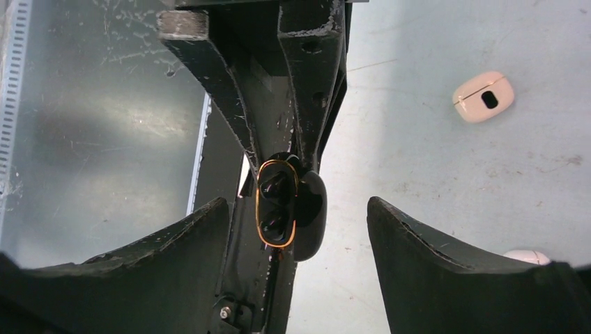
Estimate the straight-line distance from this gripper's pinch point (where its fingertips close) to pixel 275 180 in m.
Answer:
0.016

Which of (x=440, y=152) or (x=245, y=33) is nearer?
(x=245, y=33)

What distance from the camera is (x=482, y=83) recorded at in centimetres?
30.3

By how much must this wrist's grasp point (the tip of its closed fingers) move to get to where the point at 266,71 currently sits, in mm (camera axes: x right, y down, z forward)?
(-18, -76, 31)

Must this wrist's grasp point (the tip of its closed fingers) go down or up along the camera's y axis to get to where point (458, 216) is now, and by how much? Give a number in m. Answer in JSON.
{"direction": "down", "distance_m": 0.037}

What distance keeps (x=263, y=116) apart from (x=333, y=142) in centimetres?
20.3

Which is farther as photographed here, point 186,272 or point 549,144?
point 549,144

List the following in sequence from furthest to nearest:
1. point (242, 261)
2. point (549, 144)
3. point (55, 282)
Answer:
point (242, 261) → point (549, 144) → point (55, 282)

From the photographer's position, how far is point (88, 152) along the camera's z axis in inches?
17.73

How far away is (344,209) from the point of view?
1.179 feet

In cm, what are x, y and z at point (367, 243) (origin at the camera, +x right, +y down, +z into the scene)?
(8.2, 8.9, 35.3)

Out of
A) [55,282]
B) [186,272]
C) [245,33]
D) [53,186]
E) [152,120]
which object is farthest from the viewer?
[53,186]

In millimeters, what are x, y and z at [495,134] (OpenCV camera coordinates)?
(213, -35, 320)

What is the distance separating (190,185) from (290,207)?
0.291 meters

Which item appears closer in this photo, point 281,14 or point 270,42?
point 281,14

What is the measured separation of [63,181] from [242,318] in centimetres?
34.9

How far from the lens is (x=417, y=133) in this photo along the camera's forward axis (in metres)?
0.340

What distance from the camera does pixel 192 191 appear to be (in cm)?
40.5

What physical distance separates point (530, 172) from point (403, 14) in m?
0.221

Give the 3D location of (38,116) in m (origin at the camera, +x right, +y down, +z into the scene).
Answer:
(-0.417, -0.082, 0.476)

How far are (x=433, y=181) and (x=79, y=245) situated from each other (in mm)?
509

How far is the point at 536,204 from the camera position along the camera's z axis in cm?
31.1

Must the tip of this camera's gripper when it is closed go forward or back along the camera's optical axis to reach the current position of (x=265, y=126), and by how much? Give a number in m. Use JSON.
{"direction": "forward", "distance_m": 0.023}

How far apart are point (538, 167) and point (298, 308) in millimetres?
313

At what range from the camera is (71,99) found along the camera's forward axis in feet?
1.508

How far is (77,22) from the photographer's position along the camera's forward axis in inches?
18.00

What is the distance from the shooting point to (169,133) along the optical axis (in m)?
0.415
